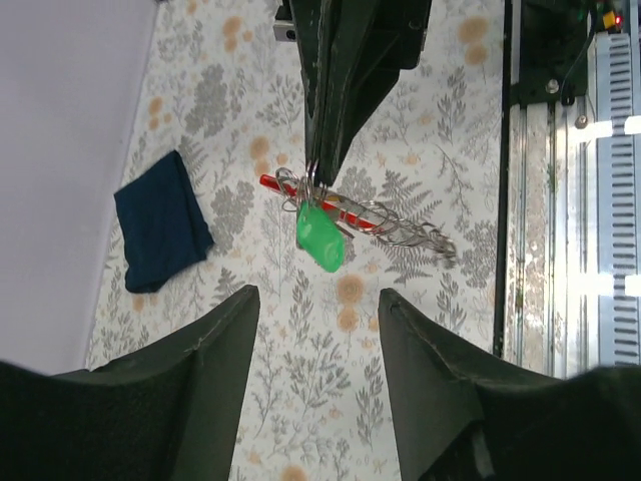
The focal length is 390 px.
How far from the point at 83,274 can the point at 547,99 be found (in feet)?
2.68

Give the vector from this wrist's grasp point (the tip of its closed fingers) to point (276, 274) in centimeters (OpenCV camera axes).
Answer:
(-6.4, 2.3, 43.0)

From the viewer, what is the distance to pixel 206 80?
0.74 m

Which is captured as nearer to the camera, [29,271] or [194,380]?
[194,380]

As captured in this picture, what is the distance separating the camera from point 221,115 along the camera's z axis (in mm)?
699

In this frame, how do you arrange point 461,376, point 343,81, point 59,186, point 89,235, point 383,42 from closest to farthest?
point 461,376 → point 343,81 → point 383,42 → point 59,186 → point 89,235

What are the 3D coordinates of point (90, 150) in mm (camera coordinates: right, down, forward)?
(-455, -186, 756)

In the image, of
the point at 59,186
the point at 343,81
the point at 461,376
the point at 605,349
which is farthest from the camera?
the point at 59,186

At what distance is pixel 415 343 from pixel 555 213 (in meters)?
0.42

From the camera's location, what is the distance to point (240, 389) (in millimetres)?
120

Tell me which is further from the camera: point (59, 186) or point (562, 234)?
point (59, 186)

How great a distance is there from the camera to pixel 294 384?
0.53m

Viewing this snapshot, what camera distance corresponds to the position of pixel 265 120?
2.131 feet

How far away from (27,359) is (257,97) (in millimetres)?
601

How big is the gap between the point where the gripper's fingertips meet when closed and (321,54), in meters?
0.09

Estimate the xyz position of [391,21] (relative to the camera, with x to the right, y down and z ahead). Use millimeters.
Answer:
(31, -102, 176)

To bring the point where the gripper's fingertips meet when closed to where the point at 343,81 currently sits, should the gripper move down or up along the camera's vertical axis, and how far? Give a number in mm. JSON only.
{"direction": "up", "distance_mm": 84}

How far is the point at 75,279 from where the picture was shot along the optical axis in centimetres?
73.5

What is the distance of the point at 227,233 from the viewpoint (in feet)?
2.09

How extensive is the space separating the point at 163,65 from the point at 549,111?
727 mm

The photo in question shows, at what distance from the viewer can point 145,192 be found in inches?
27.77

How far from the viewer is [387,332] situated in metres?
0.13

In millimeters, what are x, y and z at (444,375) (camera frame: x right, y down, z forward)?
(22, 24, 72)

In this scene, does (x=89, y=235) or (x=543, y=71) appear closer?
(x=543, y=71)

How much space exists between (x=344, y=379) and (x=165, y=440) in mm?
462

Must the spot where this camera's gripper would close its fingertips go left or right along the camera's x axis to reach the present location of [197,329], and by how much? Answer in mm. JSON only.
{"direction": "left", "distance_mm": 28}

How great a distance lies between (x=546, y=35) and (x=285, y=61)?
389mm
